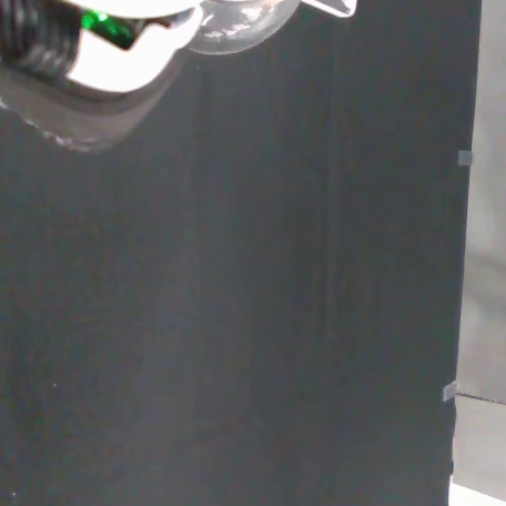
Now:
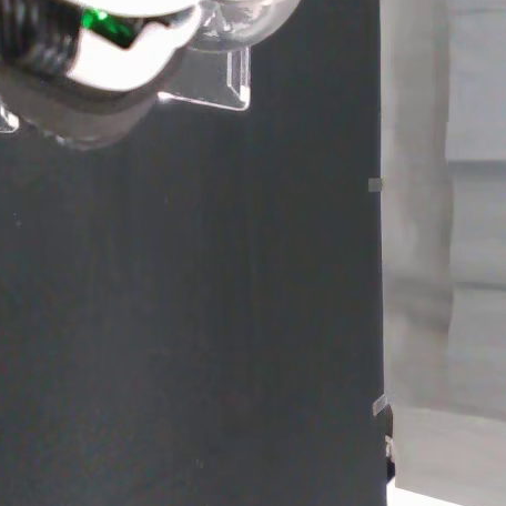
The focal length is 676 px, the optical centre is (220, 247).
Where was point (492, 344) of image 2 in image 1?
out of view
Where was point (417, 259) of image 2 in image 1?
[501, 245]
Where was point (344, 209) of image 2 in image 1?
[430, 179]
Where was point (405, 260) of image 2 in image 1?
[487, 245]
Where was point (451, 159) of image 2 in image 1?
out of view
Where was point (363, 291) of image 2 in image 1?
[443, 268]
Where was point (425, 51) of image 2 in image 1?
out of view
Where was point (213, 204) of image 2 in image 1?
[295, 156]
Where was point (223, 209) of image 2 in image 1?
[305, 162]
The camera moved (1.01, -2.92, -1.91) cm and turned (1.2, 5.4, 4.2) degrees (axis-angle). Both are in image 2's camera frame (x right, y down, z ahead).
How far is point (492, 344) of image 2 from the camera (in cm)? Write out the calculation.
In image 1: out of view, so can't triangulate
Estimated depth ≈ 108.0 cm
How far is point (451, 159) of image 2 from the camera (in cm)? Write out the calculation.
In image 1: out of view, so can't triangulate
Estimated depth ≈ 107.9 cm
